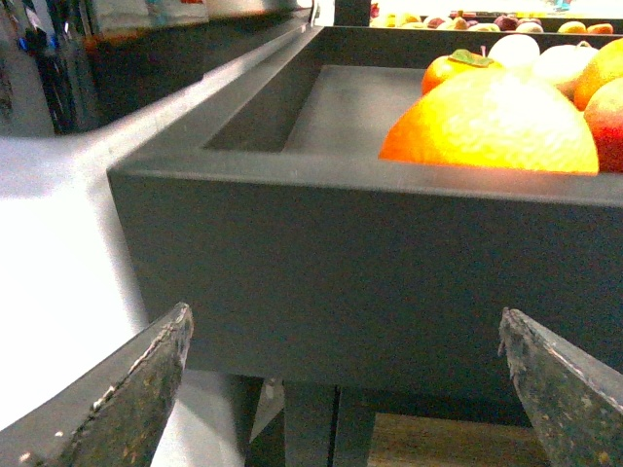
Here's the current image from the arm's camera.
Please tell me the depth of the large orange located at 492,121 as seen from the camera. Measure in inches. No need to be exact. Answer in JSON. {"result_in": 6}
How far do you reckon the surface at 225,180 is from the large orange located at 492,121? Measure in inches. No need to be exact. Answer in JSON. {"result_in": 4}
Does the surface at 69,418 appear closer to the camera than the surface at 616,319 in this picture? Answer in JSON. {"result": true}
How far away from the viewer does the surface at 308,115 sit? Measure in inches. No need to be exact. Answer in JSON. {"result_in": 17}
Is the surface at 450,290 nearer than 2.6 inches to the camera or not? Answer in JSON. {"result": false}
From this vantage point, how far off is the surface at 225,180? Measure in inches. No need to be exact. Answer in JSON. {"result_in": 5}
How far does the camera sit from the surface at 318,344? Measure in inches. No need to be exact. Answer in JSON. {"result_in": 6}
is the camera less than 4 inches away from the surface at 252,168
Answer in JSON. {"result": false}
